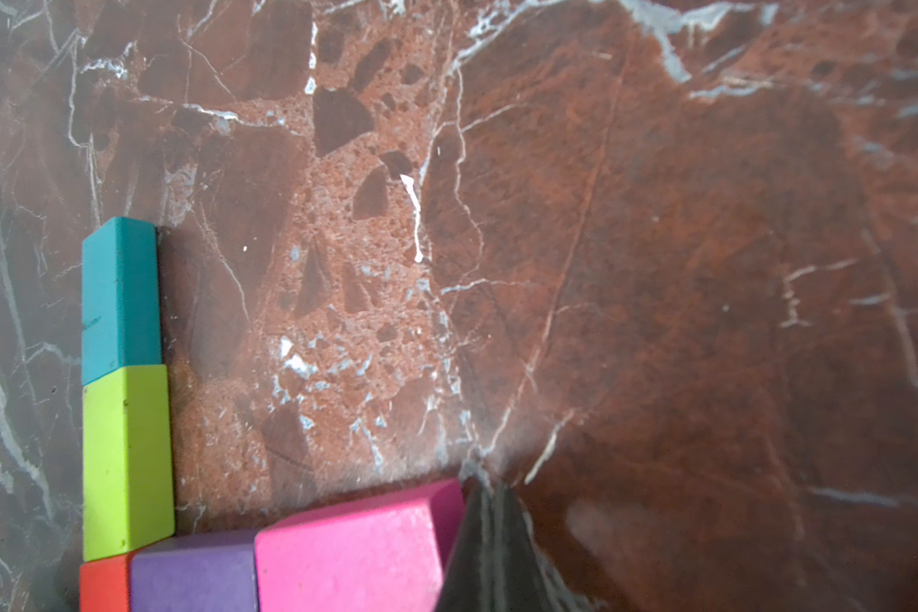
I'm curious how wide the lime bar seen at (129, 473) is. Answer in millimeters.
33 mm
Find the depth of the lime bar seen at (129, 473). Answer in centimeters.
14.0 cm
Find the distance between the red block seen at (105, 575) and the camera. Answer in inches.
5.4 in
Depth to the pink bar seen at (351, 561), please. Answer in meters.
0.098 m
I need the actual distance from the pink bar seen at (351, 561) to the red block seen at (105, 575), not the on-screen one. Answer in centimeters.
11.0 cm
